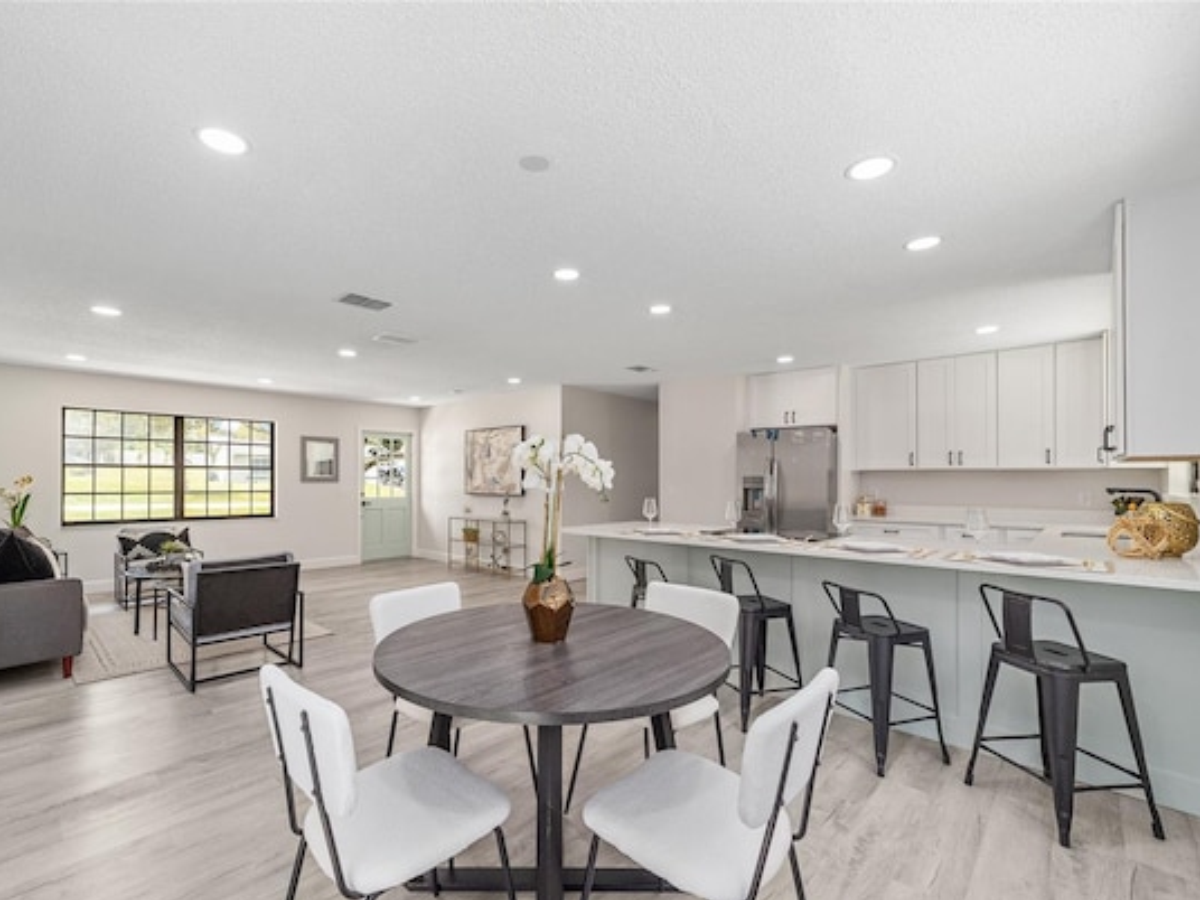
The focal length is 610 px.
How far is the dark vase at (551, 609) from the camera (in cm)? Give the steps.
Edge pixels: (553, 576), (553, 642)
Physical size ~ 21.3 cm
Size in pixels = 642 - 576 = 66 px
Depth = focal length * physical size / size in pixels = 610 * 21.3 / 66 = 196.9 cm
